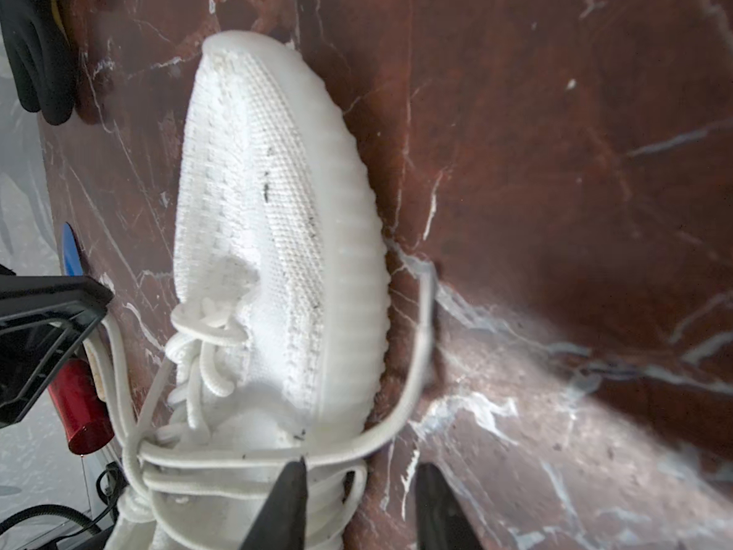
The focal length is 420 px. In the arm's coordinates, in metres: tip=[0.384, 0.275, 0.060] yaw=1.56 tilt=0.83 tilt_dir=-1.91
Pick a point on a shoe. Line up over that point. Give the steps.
Shoe: pixel (277, 345)
Spot straight below the gripper: (465, 392)
Gap right in the picture ≈ -0.051 m
Gap up in the picture ≈ 0.008 m
Picture right, in the arm's axes = (cos(yaw), sin(yaw)) = (cos(1.56), sin(1.56)) = (0.011, 1.000)
Picture up, in the arm's axes = (-sin(yaw), cos(yaw)) = (-1.000, 0.011)
Move = gap right · picture right + gap up · picture up = -0.051 · (0.011, 1.000) + 0.008 · (-1.000, 0.011) = (-0.009, -0.051) m
New position = tip + move = (0.384, 0.275) + (-0.009, -0.051) = (0.375, 0.224) m
Length of the move = √((-0.009)² + (-0.051)²) = 0.052 m
Lined up before moving (within 0.02 m)? 0.052 ≥ 0.02, so no
